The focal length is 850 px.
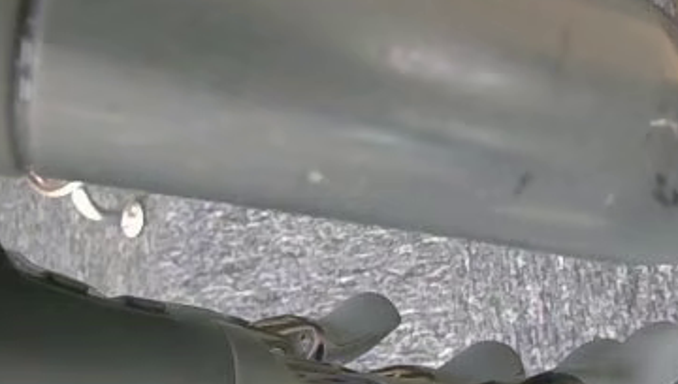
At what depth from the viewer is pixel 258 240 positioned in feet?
3.79

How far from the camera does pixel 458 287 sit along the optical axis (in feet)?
2.97

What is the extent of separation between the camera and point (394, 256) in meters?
0.98

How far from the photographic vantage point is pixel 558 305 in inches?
32.00
